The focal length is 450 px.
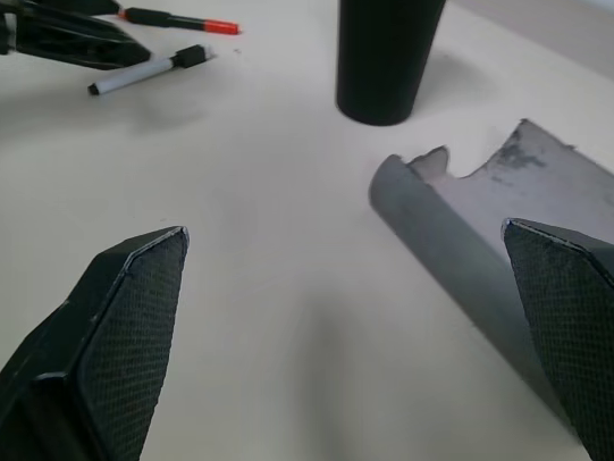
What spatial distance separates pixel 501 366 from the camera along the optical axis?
19.1 cm

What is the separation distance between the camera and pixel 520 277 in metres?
0.096

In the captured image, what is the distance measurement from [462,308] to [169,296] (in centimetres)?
16.0

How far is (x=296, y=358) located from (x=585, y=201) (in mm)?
186

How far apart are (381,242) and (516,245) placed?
14.3 cm

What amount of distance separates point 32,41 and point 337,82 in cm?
18.9

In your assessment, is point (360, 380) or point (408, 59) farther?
point (408, 59)

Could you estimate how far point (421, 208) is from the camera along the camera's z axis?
218 millimetres

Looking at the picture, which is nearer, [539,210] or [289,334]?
[289,334]

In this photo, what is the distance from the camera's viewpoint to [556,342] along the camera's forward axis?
81 millimetres

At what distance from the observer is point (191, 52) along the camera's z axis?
0.365m

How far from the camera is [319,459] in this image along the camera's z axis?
16.0 cm

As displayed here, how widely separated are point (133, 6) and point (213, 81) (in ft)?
0.604

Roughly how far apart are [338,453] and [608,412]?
11.2 cm

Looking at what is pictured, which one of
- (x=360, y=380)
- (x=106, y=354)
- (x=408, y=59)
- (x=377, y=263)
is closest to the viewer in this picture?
(x=106, y=354)

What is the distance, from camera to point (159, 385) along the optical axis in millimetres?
82

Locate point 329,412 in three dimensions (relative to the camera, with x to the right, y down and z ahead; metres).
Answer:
(0.009, 0.069, 0.172)

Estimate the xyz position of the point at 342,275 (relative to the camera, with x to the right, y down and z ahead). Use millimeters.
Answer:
(17, 22, 222)

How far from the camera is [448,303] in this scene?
0.698ft

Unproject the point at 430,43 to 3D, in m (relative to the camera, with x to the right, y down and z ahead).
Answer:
(0.083, -0.124, 0.295)

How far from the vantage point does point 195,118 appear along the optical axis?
12.39 inches

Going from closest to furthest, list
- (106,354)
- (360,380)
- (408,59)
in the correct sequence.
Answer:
1. (106,354)
2. (360,380)
3. (408,59)

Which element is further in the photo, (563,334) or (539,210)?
(539,210)
